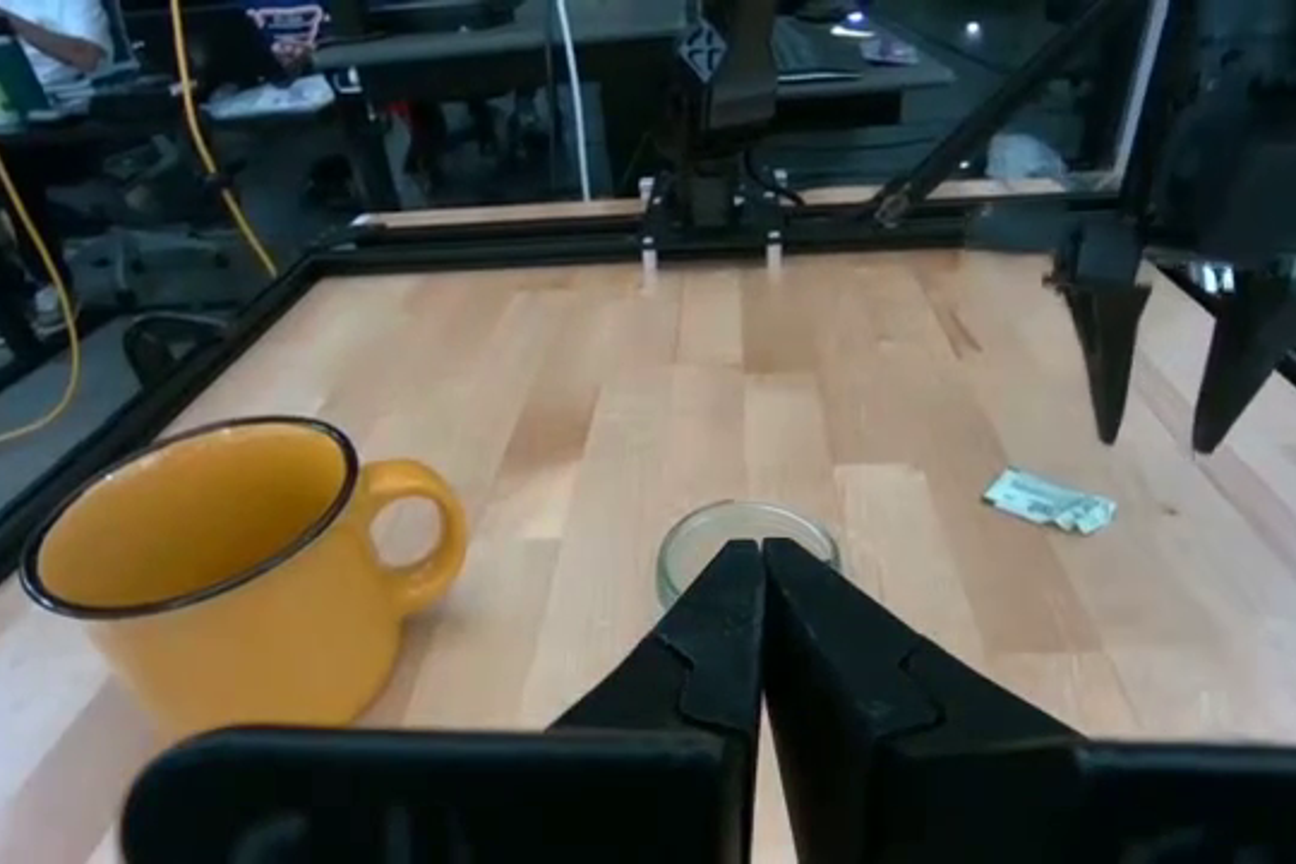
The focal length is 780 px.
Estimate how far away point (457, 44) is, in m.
0.97
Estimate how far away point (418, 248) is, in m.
0.74
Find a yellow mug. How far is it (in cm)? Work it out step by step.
Position in the image: (202, 553)
Edges: (147, 449), (383, 684)
Size in pixels = √((383 - 147)² + (684 - 449)²) = 333 px
Physical size ≈ 13.6 cm
Depth = focal length · physical size / size in pixels = 780 · 13.6 / 333 = 31.9 cm
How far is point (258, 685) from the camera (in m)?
0.28
